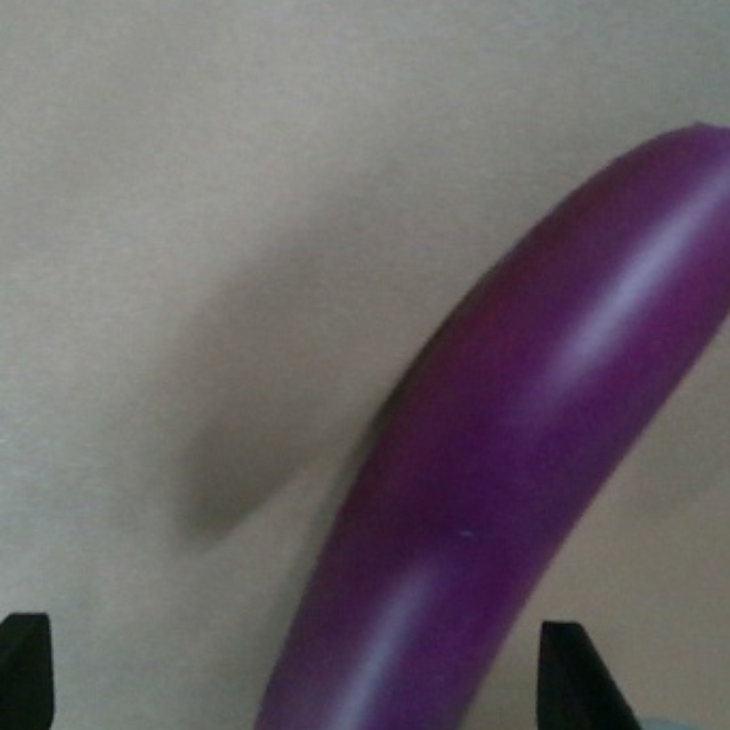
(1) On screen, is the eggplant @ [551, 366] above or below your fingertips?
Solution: above
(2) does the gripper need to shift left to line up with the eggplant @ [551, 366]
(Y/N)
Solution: N
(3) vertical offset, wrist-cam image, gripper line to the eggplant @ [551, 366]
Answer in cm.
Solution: up 6.3 cm
